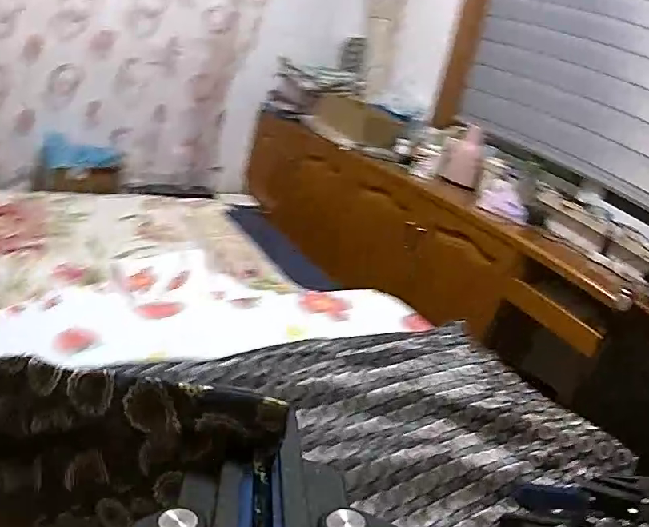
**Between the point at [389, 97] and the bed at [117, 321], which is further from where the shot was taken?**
The point at [389, 97]

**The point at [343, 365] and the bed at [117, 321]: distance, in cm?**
19.8 centimetres

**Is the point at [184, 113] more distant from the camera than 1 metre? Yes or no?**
Yes

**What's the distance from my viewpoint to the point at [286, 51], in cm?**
227.7 centimetres

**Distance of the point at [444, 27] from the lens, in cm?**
198.0 centimetres

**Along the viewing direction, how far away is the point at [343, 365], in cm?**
42.2 centimetres

